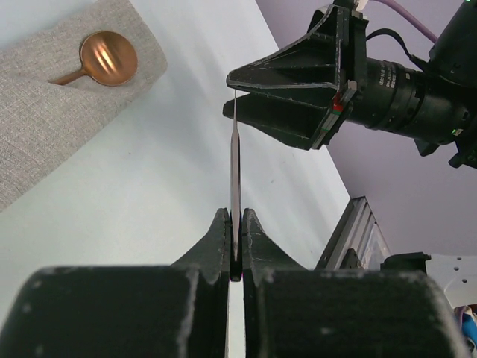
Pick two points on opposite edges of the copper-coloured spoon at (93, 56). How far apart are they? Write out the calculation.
True size ≈ 4.1 cm
Opposite edges: (93, 79), (94, 33)
Size in the image = √((94 - 93)² + (79 - 33)²) = 46 px
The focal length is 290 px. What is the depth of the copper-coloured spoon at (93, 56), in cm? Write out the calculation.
Distance from the camera = focal length · true size / size in the image = 290 · 4.1 / 46 = 25.8 cm
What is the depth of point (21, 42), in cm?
21.9
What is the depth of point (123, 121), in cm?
29.3
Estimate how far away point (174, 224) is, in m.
0.30
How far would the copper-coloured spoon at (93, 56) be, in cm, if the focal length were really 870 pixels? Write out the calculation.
Distance from the camera = focal length · true size / size in the image = 870 · 4.1 / 46 = 77.5 cm
